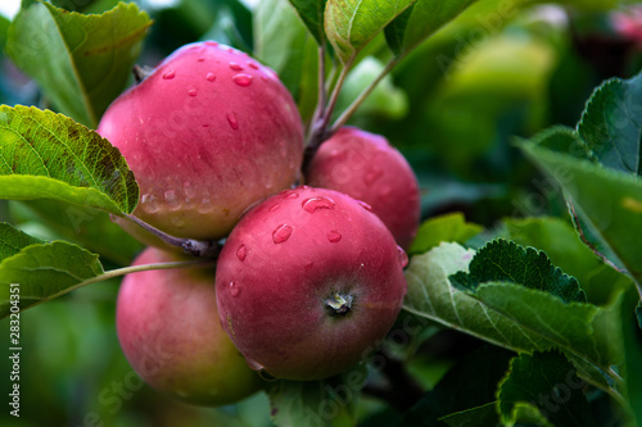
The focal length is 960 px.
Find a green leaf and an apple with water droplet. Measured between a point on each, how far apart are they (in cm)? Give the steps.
Green leaf: pixel (515, 316), depth ≈ 31.0 cm
Apple with water droplet: pixel (206, 139), depth ≈ 33.5 cm
Gap in the image plane ≈ 11.9 cm
Depth gap = 33.5 - 31.0 = 2.5 cm
Distance = √(gap in the image plane² + depth gap²) = √(11.9² + 2.5²) = 12.2 cm
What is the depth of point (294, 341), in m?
0.321
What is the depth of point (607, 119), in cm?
33.9
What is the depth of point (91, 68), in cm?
38.8
